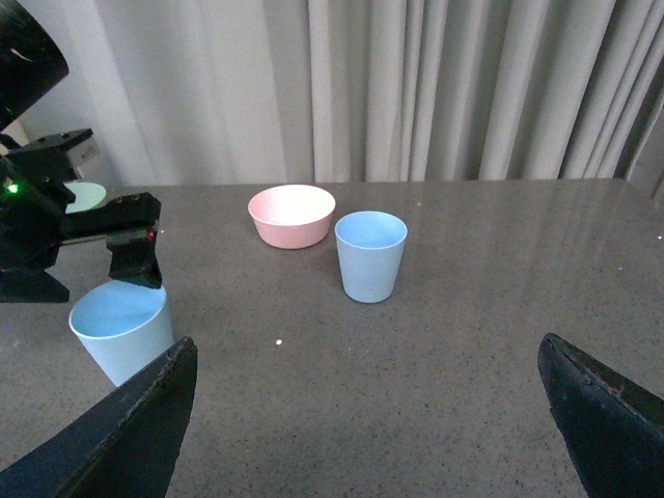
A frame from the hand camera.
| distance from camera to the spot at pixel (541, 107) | 0.677 m |
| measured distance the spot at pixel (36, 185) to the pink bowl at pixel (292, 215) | 0.384 m |
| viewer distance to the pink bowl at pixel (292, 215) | 0.630 m |
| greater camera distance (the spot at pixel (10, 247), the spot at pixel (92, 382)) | the spot at pixel (92, 382) |
